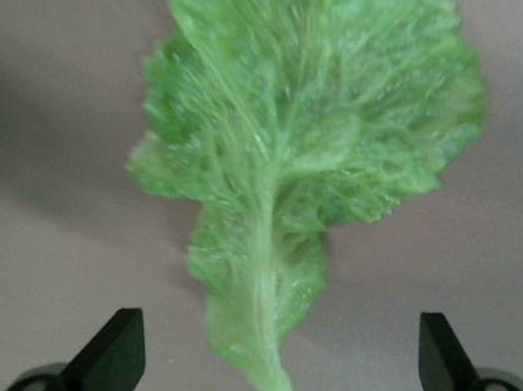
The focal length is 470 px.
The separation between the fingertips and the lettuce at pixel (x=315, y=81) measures 8.4cm.
